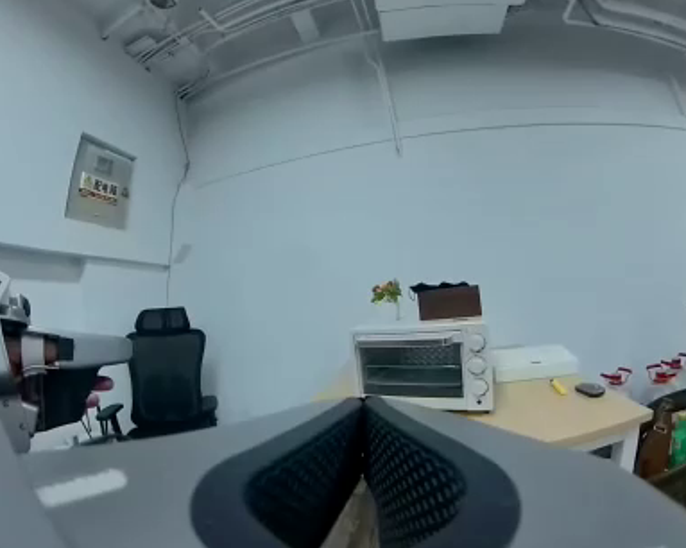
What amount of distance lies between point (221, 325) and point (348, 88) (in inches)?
79.27

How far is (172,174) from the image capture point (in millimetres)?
2048

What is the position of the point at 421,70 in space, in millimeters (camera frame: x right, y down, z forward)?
(557, -1510, 1666)

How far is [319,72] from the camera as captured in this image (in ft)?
6.127

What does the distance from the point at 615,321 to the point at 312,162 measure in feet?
7.449

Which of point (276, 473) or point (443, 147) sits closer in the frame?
point (276, 473)

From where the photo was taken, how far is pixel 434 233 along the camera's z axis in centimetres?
156.1

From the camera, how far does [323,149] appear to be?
182.6 centimetres

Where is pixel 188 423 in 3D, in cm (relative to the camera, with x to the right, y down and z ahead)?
(-92.5, 88.2, 140.1)

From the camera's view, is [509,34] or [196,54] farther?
[196,54]

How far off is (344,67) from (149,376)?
8.502 feet

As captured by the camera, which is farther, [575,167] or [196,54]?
[196,54]

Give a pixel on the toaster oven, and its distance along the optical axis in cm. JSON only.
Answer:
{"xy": [423, 364], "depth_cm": 75.5}

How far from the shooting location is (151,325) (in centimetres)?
161.7

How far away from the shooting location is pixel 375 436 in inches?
3.64

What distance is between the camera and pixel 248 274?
1.917 metres

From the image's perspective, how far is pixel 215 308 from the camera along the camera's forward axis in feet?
6.503

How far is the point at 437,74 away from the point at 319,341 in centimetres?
206.6
